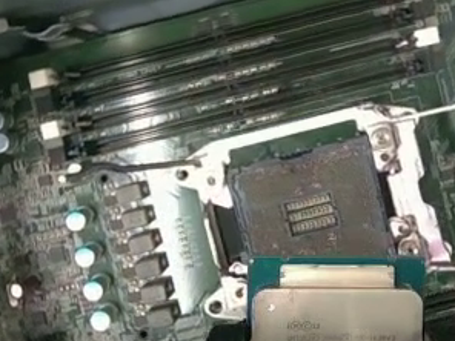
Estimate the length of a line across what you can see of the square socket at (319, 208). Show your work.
Real size ≈ 5.9 cm
Edges: (240, 227), (383, 194)
Apparent size = sqrt((383 - 240)^2 + (227 - 194)^2) = 147 px
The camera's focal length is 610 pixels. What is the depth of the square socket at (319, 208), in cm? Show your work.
Distance = focal length * real size / apparent size = 610 * 5.9 / 147 = 24.5 cm
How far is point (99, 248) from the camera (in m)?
0.250
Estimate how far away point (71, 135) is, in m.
0.240
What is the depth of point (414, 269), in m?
0.154
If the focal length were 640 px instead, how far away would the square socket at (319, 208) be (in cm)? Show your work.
Distance = focal length * real size / apparent size = 640 * 5.9 / 147 = 25.7 cm
